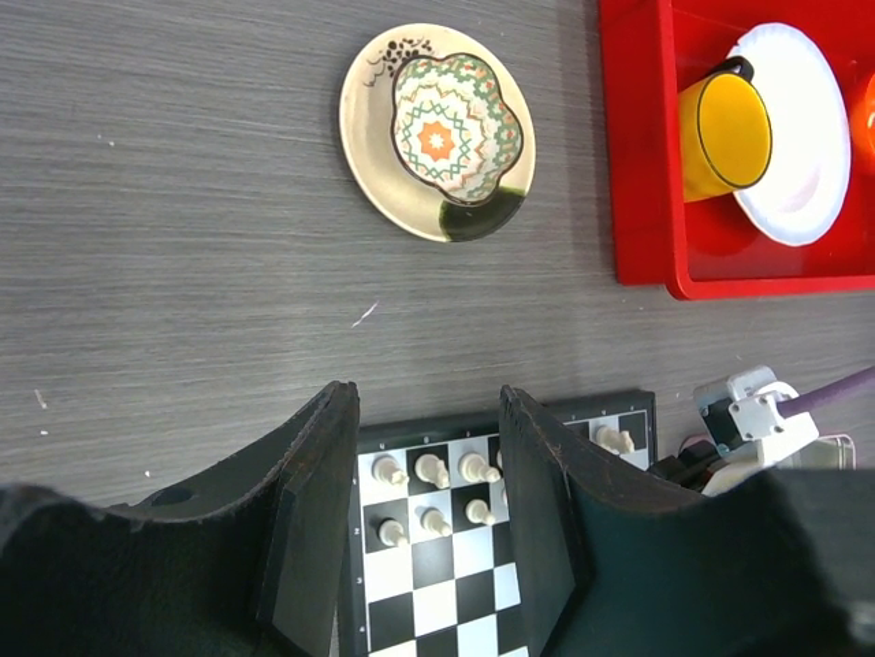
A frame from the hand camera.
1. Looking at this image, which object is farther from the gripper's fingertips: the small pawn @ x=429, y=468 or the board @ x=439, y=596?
The board.
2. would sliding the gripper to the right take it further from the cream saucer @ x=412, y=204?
Yes.
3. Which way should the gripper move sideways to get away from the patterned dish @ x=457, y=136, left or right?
Left.
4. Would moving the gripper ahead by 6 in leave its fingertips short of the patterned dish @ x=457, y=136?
Yes.
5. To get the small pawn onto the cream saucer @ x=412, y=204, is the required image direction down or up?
Up.
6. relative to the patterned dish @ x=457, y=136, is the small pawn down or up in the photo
Down.
